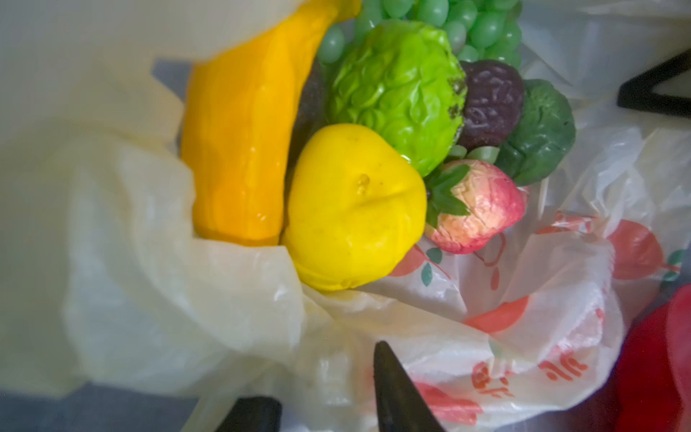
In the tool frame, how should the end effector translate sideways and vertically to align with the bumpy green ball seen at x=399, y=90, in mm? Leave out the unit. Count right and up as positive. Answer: 31, 87
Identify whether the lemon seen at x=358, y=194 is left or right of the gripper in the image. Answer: right
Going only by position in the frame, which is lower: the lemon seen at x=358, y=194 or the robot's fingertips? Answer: the robot's fingertips
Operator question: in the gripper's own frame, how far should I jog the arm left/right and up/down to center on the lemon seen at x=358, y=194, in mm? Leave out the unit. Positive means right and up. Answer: 11, 54
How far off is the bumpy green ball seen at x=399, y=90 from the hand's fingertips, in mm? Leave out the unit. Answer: 107
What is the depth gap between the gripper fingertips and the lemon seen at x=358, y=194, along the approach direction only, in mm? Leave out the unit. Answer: 25
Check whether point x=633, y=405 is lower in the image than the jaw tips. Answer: yes
